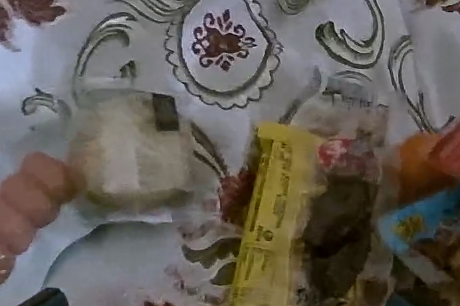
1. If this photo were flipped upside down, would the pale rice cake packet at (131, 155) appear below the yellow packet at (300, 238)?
yes
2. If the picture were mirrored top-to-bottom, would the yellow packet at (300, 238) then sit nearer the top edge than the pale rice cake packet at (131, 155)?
yes
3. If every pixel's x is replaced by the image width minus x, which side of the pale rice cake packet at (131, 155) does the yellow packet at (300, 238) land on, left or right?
left
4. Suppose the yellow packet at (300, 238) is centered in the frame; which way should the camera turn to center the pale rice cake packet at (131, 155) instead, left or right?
left
